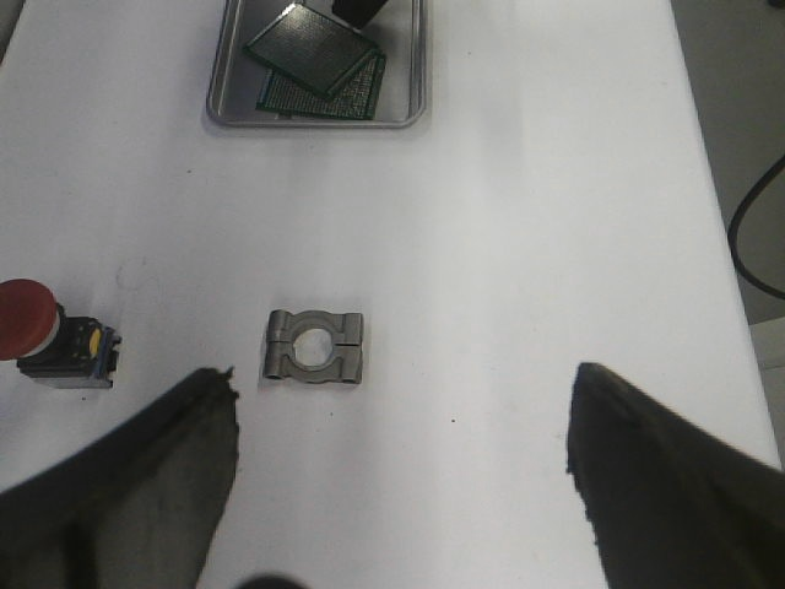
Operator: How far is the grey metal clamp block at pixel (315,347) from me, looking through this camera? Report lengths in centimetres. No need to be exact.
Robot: 34 cm
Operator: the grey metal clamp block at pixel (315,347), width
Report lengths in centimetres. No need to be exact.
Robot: 5 cm
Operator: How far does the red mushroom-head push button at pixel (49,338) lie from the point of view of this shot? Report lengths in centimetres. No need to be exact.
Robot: 28 cm
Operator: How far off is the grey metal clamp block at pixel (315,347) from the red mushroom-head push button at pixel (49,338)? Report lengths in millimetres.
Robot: 129 mm
